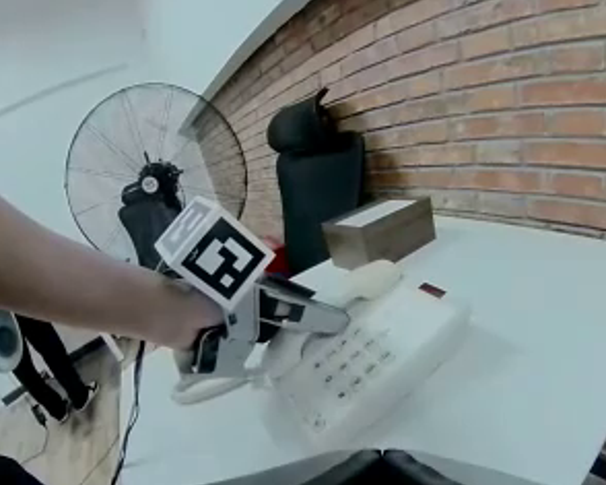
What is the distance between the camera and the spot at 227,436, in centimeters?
31 centimeters.
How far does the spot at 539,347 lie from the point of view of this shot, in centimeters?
27 centimeters.
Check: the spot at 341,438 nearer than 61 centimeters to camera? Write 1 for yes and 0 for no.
1
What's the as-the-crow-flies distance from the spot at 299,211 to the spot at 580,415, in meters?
1.07 meters.
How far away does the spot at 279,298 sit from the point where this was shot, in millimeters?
310 millimeters.
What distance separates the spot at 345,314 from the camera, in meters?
0.35 meters.
